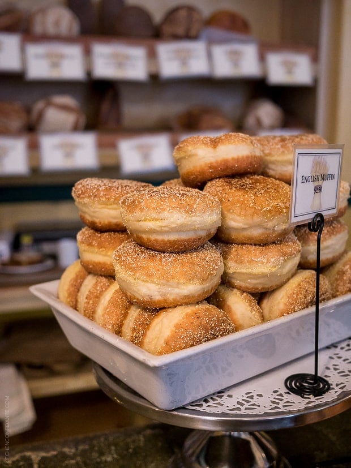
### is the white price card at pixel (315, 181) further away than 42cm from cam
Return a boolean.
True

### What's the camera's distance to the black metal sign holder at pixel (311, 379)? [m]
Around 0.684m.

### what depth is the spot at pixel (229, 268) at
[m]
Maybe 0.722m.

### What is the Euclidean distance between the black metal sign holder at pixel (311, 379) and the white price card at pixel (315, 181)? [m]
That's roughly 0.197m.

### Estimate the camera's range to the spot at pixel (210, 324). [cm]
Roughly 65.6cm.

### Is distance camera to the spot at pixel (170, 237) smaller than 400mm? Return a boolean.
False

